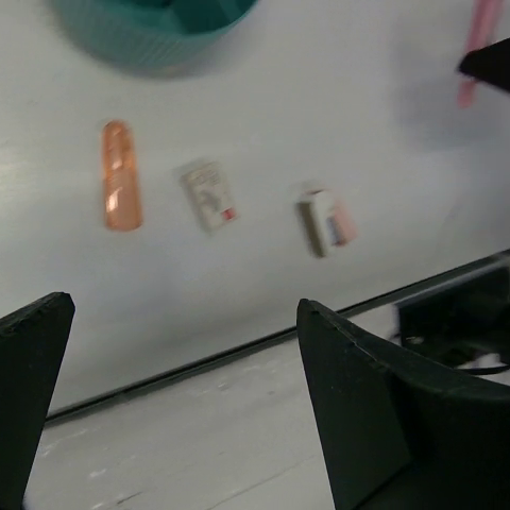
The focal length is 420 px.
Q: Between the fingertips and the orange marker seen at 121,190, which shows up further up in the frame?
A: The orange marker seen at 121,190.
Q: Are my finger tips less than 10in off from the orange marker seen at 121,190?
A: Yes.
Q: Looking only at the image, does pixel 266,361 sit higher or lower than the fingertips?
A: Lower.
